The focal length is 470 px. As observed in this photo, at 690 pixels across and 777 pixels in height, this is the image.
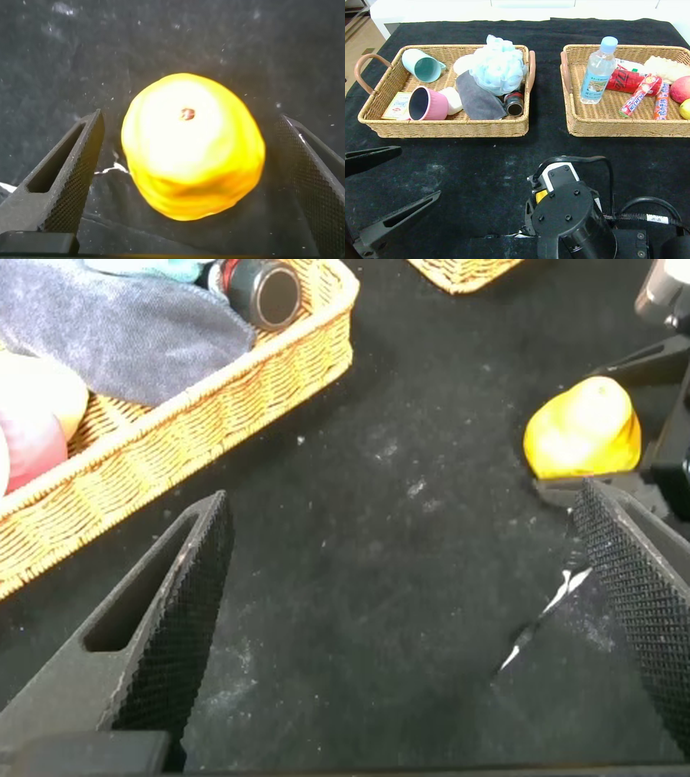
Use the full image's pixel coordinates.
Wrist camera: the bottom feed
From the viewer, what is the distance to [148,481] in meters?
0.30

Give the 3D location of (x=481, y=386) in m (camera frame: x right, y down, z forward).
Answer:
(0.106, -0.103, 0.357)

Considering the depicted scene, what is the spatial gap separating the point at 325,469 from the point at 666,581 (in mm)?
254

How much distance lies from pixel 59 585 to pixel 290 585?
5.52 inches

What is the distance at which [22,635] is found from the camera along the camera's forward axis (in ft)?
0.91

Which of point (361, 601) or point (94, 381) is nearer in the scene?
point (361, 601)

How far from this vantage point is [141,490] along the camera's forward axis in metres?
0.30

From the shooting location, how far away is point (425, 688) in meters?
0.27

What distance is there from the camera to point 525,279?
405 mm

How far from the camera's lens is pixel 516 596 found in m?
0.29

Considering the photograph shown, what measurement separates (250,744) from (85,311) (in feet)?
0.92

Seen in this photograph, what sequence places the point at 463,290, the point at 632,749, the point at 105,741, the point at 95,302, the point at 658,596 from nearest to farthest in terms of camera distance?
the point at 105,741 → the point at 658,596 → the point at 632,749 → the point at 95,302 → the point at 463,290

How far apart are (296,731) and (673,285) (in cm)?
29.1

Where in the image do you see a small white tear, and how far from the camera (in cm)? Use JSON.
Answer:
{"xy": [546, 604], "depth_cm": 28.7}

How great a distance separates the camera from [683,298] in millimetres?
202

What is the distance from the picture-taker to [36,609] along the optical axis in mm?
284

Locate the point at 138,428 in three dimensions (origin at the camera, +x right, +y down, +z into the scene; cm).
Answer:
(-11.4, -5.0, 26.1)

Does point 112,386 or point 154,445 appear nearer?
point 154,445
